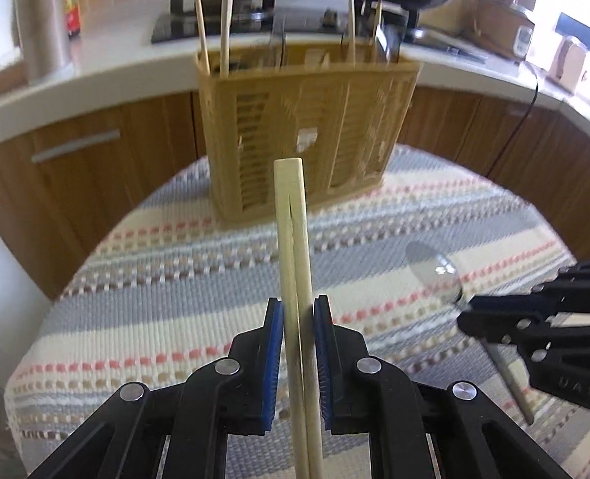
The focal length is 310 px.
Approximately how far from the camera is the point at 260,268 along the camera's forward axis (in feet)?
0.82

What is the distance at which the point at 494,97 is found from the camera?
21.23 inches

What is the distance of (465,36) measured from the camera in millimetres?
873

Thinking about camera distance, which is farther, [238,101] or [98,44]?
[98,44]

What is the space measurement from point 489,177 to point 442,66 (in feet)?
1.62

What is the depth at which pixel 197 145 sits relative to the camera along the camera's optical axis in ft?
1.34

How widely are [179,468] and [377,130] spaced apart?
0.897ft

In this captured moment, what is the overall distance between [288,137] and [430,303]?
0.582ft

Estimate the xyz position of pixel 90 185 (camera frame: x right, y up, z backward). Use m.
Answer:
(-0.301, 0.078, -0.378)

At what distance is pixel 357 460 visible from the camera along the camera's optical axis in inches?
6.29

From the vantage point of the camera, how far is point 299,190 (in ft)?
0.48

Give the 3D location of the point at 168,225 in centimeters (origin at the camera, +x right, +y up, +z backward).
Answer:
(-11.8, 1.2, -27.0)

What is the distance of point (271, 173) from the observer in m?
0.24

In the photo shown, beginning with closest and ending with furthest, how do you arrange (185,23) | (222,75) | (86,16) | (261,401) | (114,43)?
(261,401), (222,75), (114,43), (185,23), (86,16)

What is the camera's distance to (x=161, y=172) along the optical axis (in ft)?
1.37

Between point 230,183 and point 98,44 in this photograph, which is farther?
point 98,44

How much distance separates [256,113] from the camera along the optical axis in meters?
0.19

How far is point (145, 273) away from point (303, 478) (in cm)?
20.0

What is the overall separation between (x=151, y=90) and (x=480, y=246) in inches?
16.34

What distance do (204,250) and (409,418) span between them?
0.740 feet

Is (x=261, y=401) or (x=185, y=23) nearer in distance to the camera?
(x=261, y=401)

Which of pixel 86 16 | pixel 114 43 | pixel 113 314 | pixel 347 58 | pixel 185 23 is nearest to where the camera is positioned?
pixel 113 314

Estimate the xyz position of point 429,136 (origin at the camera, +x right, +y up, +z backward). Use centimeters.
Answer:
(28.1, 21.4, -57.5)
